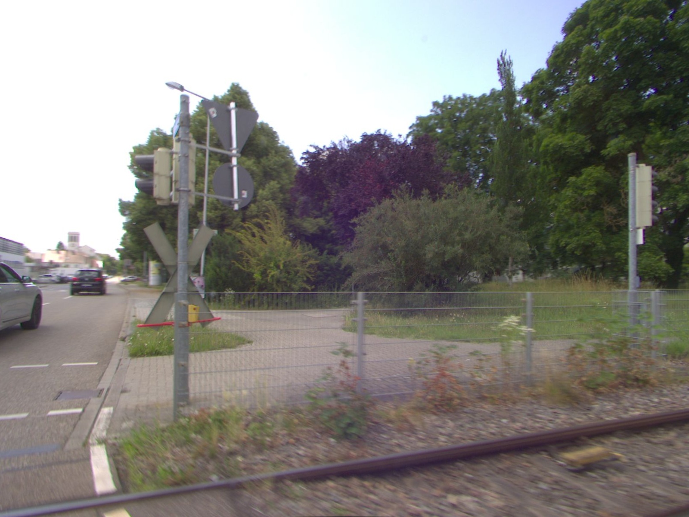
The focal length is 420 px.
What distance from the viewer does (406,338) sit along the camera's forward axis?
10.0 meters

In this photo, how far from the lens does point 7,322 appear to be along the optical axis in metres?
8.79

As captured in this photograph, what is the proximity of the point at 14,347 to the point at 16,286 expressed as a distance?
1.83 meters

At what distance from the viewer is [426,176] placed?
2016cm

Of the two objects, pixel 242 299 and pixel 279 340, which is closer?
pixel 279 340

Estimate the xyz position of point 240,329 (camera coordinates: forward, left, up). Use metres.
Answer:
(10.94, 2.72, -1.78)

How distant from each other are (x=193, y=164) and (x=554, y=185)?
24292 mm

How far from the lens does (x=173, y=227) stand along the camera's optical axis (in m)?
31.9

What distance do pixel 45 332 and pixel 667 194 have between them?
73.4 ft

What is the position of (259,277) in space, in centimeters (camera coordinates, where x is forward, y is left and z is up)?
(1653, 335, -71)

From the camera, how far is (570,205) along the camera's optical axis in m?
20.0

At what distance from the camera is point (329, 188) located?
24.3 metres

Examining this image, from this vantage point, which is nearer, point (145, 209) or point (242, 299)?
point (242, 299)

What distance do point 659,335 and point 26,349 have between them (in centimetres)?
1078

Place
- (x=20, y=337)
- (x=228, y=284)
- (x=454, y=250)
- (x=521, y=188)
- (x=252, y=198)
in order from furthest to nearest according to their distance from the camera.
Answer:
1. (x=521, y=188)
2. (x=228, y=284)
3. (x=454, y=250)
4. (x=20, y=337)
5. (x=252, y=198)

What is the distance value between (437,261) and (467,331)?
2390 mm

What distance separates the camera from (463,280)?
13007 millimetres

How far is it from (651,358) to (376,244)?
29.5 ft

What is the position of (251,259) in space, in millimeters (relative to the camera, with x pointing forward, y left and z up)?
(17709, 3914, -55)

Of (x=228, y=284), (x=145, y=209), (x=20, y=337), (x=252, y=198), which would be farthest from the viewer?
(x=145, y=209)

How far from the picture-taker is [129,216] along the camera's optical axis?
31.9m

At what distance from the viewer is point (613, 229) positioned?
22549mm

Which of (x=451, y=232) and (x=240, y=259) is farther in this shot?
(x=240, y=259)
